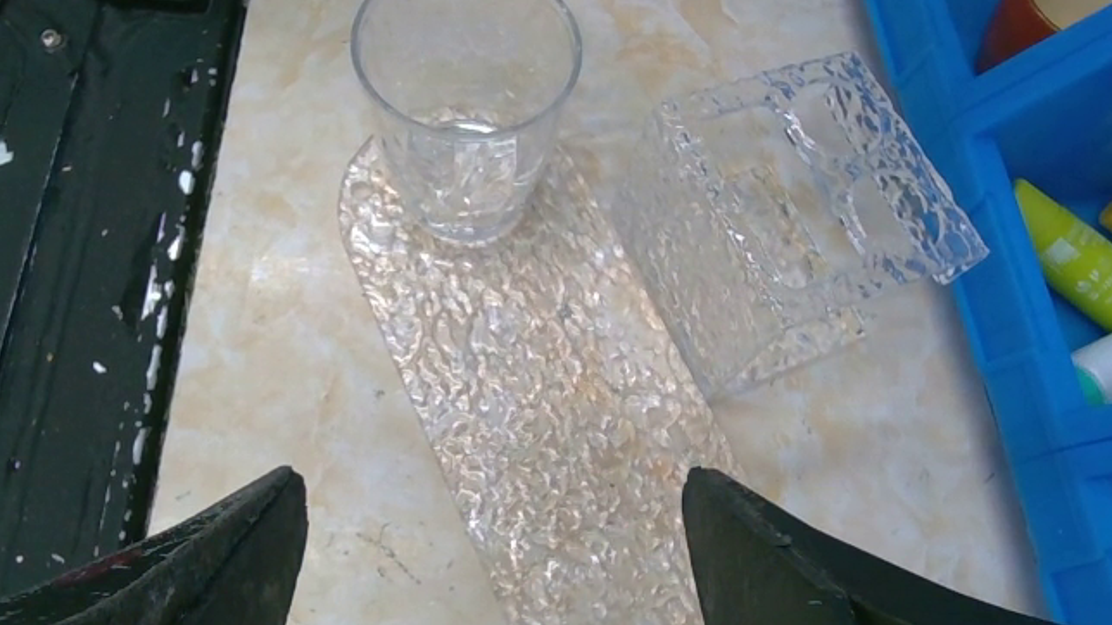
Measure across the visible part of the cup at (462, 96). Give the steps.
True size ≈ 7.9 cm
Opposite edges: (352, 57), (554, 129)
Size in the image = √((554 − 352)² + (129 − 57)²) = 214 px
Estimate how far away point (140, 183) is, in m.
0.34
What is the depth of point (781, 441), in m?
0.33
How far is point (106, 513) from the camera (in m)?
0.29
